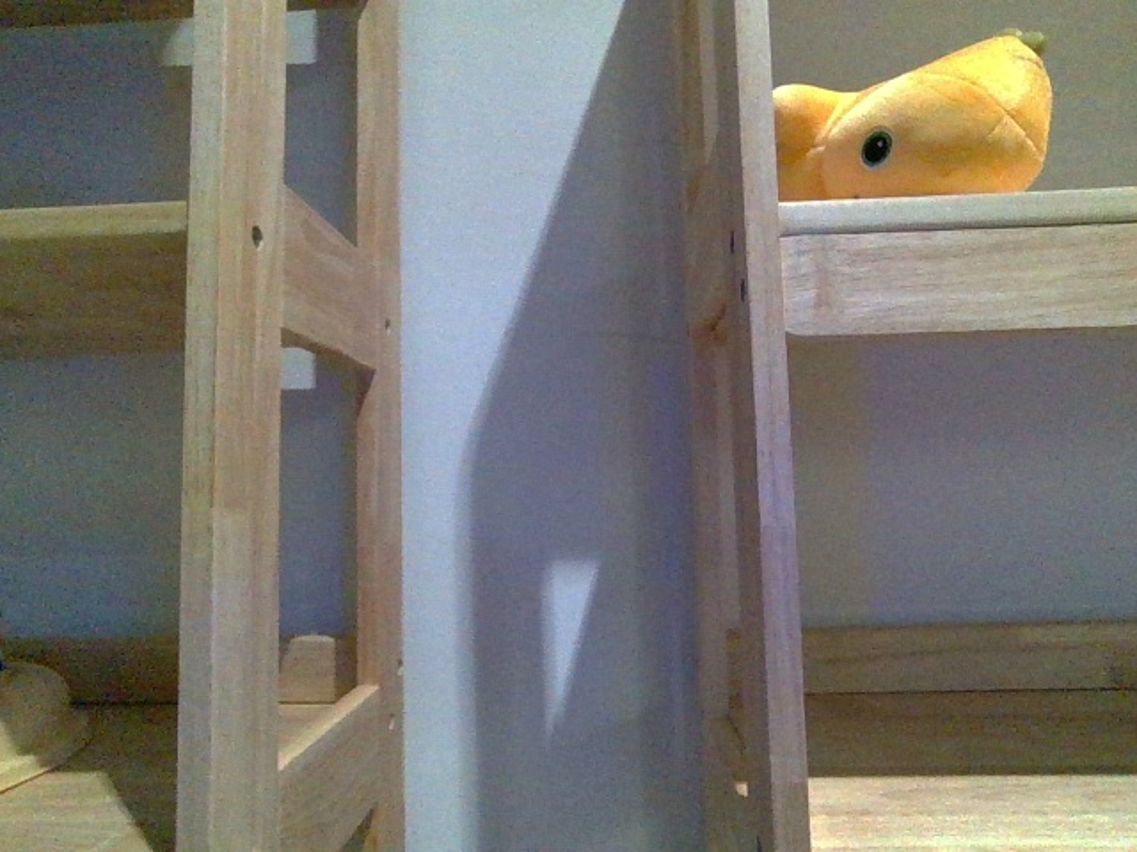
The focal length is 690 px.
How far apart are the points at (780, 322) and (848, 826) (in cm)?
26.8
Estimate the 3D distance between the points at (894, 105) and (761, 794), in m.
0.377
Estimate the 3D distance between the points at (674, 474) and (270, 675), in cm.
36.7
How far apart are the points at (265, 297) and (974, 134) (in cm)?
39.8
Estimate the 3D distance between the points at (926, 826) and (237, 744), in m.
0.373
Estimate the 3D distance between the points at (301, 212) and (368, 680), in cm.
36.6
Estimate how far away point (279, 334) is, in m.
0.419
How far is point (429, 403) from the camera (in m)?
0.687
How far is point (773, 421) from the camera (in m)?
0.347
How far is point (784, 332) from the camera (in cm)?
35.4
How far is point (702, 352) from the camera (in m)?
0.584
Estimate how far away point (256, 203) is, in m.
0.395
